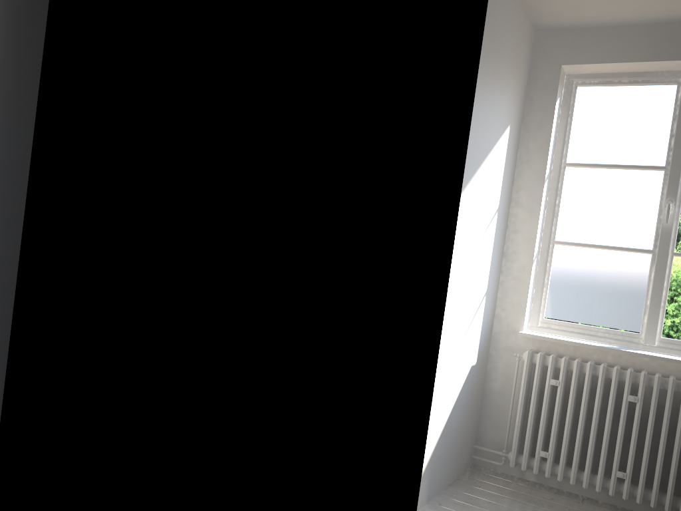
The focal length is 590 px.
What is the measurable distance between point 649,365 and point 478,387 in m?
0.90

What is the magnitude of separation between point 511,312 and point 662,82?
1.51 meters

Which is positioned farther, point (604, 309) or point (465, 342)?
point (604, 309)

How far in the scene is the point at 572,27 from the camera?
3325 millimetres

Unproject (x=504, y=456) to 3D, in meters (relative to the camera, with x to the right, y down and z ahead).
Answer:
(0.93, 1.01, 3.35)

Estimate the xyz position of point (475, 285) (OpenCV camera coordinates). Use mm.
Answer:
(697, 34, 3052)

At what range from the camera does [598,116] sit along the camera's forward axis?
3432 mm

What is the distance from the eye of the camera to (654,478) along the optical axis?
9.63ft

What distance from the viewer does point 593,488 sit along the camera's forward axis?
320 cm

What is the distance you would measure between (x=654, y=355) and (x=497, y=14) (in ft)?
6.11

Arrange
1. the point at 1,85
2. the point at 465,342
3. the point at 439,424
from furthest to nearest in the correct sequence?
1. the point at 465,342
2. the point at 439,424
3. the point at 1,85

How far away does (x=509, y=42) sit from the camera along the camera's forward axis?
3014 millimetres

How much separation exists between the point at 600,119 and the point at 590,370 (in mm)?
1458

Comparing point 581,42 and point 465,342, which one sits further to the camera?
point 581,42

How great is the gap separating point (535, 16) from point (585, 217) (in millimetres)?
1165

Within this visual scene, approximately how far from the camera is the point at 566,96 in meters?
3.49

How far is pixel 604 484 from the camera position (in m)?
3.07

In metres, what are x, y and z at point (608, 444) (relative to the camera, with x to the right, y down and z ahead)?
(1.42, 0.87, 3.11)

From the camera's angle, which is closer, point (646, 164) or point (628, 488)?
point (628, 488)

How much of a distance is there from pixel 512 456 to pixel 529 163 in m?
1.67

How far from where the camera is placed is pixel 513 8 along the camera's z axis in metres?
3.00

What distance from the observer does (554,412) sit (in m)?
3.31

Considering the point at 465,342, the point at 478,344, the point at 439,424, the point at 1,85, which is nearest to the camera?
the point at 1,85
